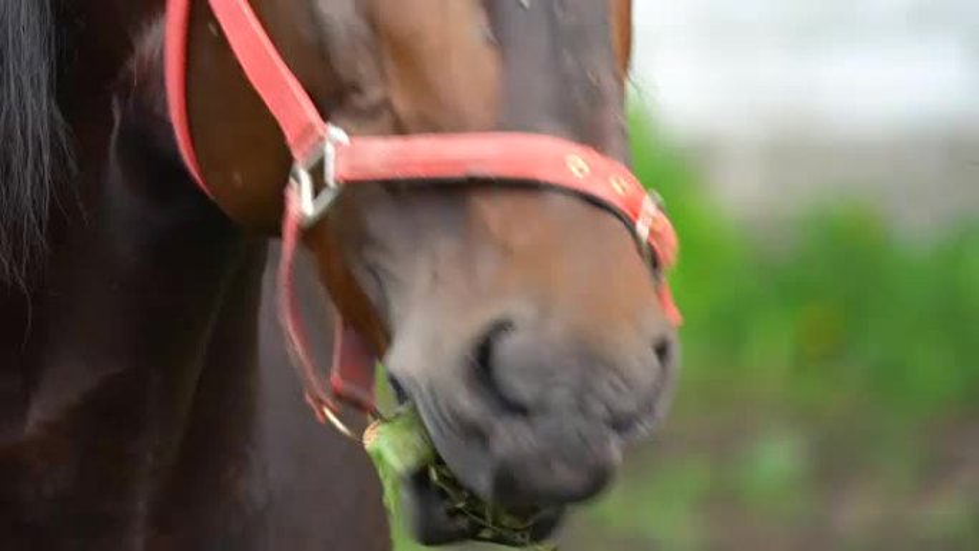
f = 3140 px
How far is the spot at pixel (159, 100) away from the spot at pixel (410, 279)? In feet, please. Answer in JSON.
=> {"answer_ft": 0.9}
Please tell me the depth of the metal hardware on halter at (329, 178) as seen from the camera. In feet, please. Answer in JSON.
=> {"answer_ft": 5.7}
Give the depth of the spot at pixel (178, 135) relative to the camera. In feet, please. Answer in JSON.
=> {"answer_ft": 6.0}
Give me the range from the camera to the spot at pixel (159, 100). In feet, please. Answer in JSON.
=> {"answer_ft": 6.2}
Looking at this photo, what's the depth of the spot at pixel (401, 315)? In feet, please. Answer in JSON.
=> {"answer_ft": 5.6}
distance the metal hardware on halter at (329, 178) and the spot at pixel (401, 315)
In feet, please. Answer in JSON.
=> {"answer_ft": 0.3}
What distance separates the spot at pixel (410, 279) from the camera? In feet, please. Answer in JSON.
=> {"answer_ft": 5.6}
